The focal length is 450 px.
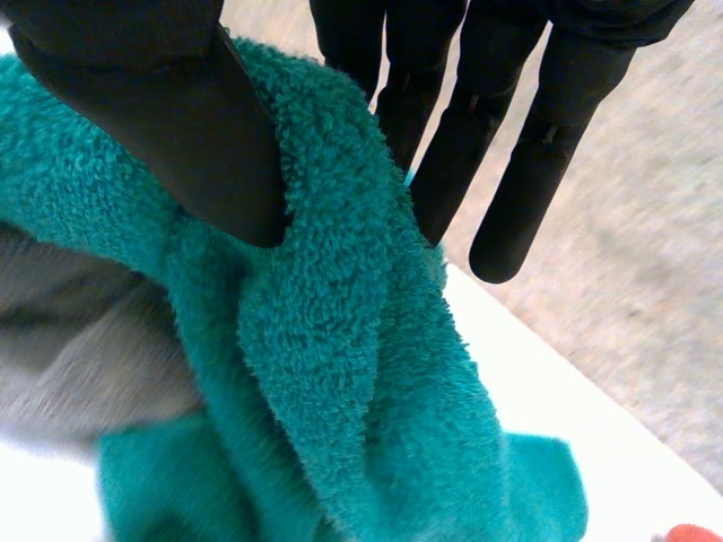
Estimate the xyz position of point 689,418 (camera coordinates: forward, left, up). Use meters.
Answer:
(0.547, -0.413, -0.188)

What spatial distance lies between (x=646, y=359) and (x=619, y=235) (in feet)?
0.532

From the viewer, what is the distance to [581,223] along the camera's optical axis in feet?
1.848

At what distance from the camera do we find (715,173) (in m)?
0.491

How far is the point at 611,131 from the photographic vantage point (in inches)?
20.80

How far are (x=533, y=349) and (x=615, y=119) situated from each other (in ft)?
0.985

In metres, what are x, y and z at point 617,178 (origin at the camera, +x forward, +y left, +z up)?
(0.535, -0.315, 0.107)

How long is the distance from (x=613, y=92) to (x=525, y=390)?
0.364 m

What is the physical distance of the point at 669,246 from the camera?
524mm

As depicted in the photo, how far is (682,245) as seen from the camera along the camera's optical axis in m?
0.518

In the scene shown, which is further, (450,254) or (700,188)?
(450,254)

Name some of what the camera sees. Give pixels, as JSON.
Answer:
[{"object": "grey towel", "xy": [68, 361]}, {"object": "teal towel", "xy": [329, 374]}]

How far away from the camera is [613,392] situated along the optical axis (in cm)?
58.1

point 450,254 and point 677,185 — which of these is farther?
point 450,254

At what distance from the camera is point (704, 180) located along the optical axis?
0.496 meters

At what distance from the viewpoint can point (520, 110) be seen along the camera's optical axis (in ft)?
1.869

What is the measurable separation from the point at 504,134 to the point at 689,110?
20.0cm
